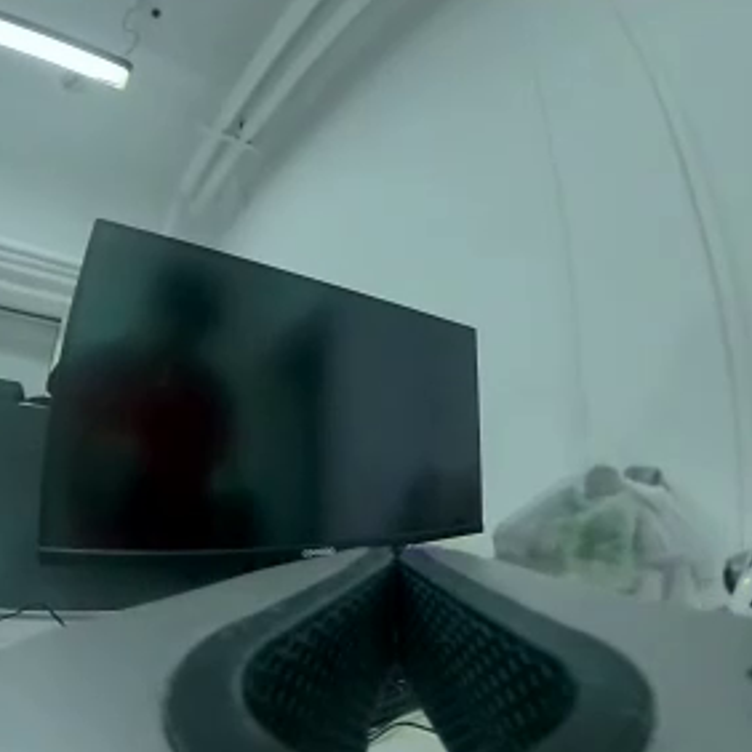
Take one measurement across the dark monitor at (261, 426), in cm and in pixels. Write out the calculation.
True size ≈ 35.4 cm
Edges: (260, 553), (264, 267)
Size in the image = sqrt((264 - 260)^2 + (553 - 267)^2) = 286 px
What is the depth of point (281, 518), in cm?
45.4
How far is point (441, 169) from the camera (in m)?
1.263
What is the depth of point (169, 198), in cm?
334.4
